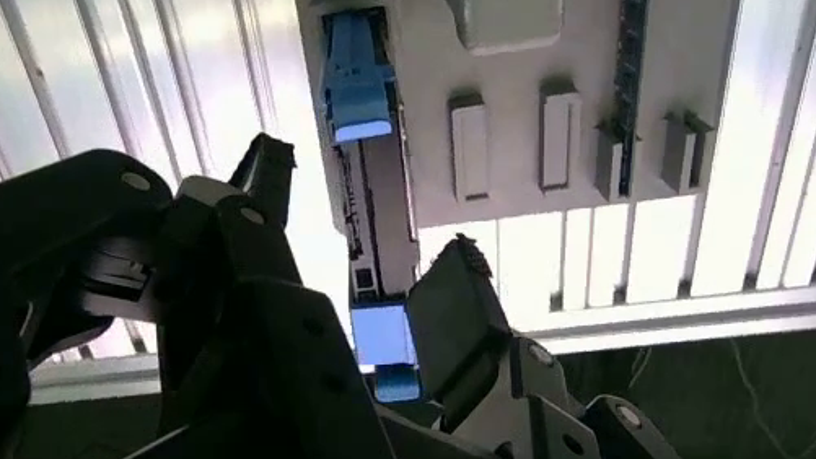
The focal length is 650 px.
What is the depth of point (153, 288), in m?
0.10
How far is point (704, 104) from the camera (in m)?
0.34
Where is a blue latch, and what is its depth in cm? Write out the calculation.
Pixel: (355, 80)
Opposite edges: (324, 78), (392, 75)
Apparent size = √((392 - 324)² + (78 - 75)²) = 68 px
Actual size ≈ 2.2 cm
Distance from the camera = focal length · actual size / apparent size = 650 · 2.2 / 68 = 21.0 cm
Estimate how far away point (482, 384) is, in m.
0.12
